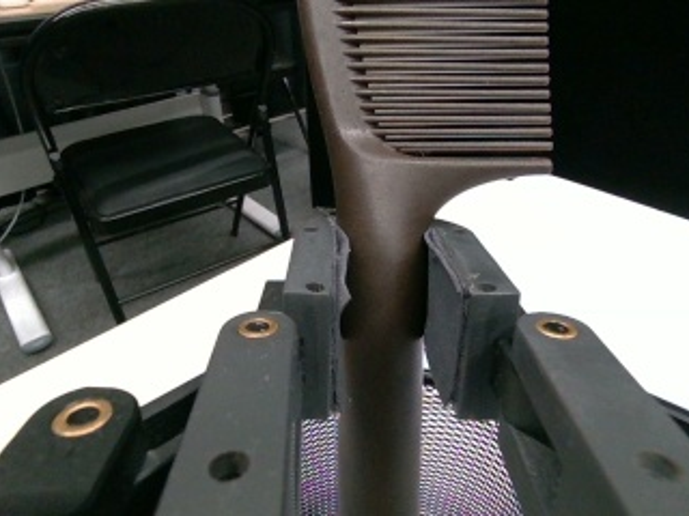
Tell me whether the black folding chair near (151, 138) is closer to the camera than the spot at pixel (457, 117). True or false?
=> False
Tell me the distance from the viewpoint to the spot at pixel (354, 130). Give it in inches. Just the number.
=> 3.9
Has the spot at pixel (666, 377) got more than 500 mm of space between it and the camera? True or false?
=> False
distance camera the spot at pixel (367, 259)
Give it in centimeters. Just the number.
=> 10.0
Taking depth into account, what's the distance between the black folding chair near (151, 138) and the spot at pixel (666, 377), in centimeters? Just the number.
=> 111.7
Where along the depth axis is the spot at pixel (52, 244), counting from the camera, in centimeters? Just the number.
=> 149.9
